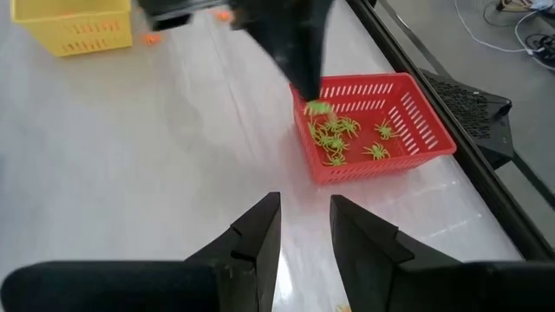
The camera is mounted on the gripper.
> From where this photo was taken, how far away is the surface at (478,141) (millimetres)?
771 millimetres.
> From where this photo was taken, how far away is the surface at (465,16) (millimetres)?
2284 millimetres.
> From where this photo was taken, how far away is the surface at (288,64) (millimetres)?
220 millimetres.
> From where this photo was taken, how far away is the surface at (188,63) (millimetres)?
372 millimetres.
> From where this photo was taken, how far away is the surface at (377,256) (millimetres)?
64 millimetres.
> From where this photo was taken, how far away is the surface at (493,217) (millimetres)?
312 millimetres.
